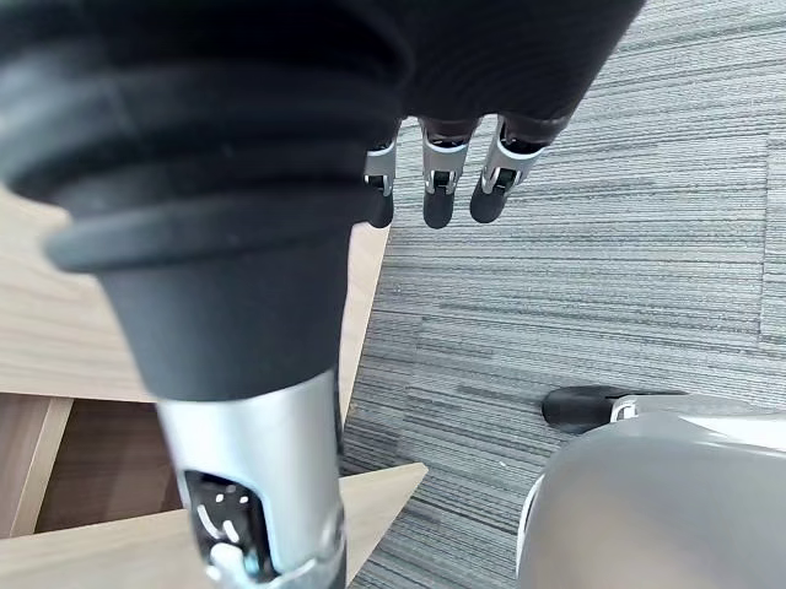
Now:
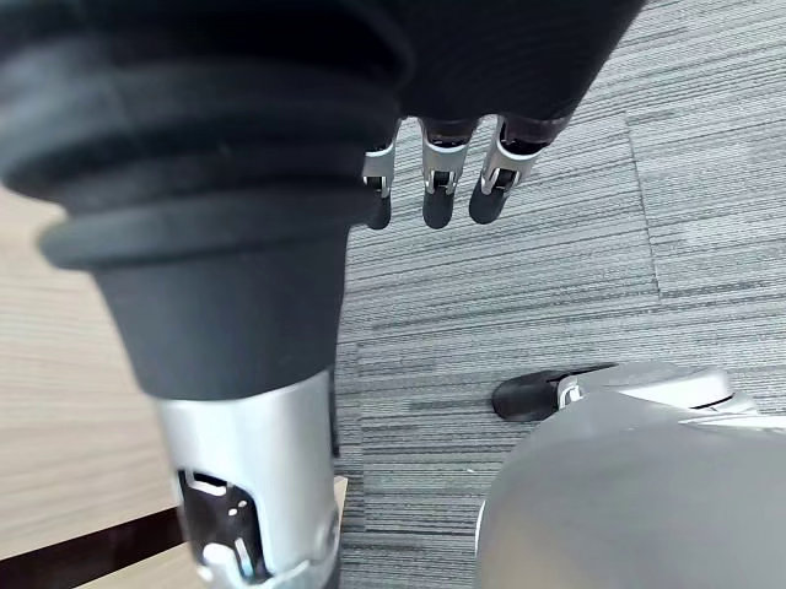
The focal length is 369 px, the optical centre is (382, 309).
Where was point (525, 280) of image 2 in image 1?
[609, 290]
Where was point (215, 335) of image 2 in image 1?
on the gripper
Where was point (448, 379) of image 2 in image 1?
[503, 371]
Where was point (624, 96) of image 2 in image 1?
[771, 117]
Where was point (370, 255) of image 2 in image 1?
[454, 237]
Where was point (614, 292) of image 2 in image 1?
[707, 323]
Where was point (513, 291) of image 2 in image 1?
[594, 299]
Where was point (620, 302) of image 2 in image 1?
[711, 335]
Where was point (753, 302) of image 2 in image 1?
out of view
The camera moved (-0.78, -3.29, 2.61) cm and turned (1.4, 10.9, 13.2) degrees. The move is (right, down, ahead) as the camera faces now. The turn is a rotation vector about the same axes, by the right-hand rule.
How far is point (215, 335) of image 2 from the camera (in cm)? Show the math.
In image 1: it moves with the camera, so can't triangulate
Depth by eye ≈ 5.1 cm
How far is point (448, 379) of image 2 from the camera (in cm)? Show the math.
In image 1: (503, 371)
Lens distortion: small
Without the rotation = (503, 371) rotated by (-1.4, -10.9, -13.2) degrees = (441, 357)
Shift in y = 357 - 379 = -22 px
Pixels from centre = 357 - 309 = 48 px
Depth = (focal length · move down - pixels from centre · move ahead) / shift = (369 · (-3.29) - 48 · 2.61) / (-22) = (-1214.01 - 125.28) / (-22) = -1339.29 / (-22) = 60.9 cm
